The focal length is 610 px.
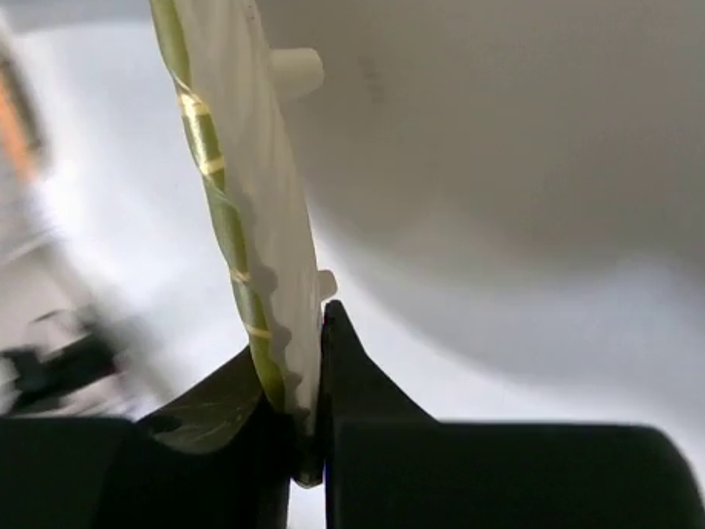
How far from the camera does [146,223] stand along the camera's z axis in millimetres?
411

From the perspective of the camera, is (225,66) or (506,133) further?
(506,133)

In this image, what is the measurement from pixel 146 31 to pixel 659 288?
0.263m

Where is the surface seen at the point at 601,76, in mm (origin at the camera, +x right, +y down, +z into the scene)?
(53, -40, 127)

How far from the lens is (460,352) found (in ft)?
0.663

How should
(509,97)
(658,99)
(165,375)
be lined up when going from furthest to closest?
1. (165,375)
2. (509,97)
3. (658,99)

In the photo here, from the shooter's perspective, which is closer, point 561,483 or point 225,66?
point 561,483

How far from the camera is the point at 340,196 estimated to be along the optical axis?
0.219 meters

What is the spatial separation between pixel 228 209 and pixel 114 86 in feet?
1.085

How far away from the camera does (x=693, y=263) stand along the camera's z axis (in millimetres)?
128

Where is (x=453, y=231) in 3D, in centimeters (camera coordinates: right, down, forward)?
(3.0, -1.0, 18.1)

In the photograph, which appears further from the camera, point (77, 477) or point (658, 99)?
point (658, 99)

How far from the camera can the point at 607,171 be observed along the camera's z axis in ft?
0.442

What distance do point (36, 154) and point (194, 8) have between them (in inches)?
25.70

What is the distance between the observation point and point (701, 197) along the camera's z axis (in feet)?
0.399

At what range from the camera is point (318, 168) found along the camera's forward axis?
0.733 ft

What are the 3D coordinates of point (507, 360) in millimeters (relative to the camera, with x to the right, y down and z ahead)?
(47, 29, 185)

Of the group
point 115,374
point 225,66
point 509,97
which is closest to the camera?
point 225,66

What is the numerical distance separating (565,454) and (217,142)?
54 millimetres

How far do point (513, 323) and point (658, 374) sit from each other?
1.63 inches

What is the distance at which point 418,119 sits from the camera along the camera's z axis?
0.173 meters

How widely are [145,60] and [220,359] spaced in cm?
19.2

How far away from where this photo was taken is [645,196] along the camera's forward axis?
131 millimetres
